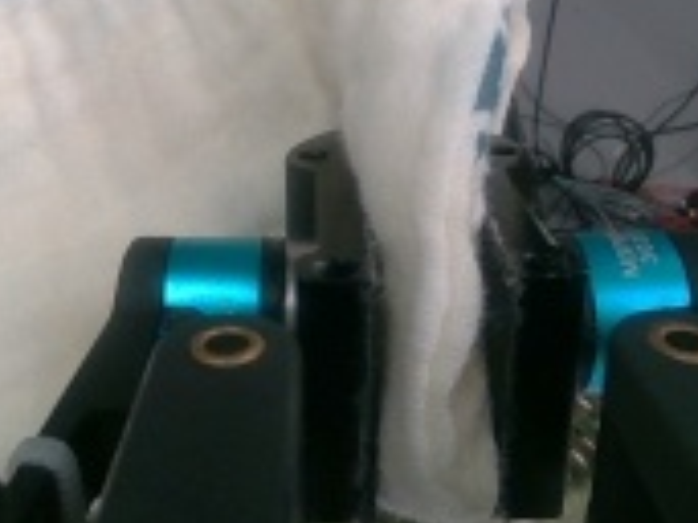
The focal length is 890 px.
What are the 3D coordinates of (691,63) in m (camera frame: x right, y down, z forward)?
(0.687, -0.399, 1.779)

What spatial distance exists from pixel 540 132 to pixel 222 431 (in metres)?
1.566

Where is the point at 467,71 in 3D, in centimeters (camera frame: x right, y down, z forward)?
(1.2, -2.0, 9.3)

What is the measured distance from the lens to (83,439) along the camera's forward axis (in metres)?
0.071

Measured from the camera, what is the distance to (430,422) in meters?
0.082

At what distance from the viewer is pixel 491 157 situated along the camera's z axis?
0.303 ft

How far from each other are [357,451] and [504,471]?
1.4 cm

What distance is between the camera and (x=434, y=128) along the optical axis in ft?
0.297

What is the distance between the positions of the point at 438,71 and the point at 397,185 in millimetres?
14

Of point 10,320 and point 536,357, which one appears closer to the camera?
point 536,357

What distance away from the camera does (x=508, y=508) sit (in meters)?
0.085

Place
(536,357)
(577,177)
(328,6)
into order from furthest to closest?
(577,177)
(328,6)
(536,357)

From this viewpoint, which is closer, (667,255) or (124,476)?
(124,476)

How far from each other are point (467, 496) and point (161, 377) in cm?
3.3

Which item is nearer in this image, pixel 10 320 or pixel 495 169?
pixel 495 169

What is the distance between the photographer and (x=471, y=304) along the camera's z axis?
8.3 centimetres

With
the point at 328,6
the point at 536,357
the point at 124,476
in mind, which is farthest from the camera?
the point at 328,6

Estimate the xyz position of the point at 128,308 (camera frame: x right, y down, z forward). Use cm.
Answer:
(-2.1, 0.4, 8.6)

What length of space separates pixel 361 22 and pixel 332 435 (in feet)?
0.155

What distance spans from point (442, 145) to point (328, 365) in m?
0.025

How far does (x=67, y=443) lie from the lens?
0.069 meters

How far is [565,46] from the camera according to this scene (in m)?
1.759

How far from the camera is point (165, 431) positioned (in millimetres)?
63
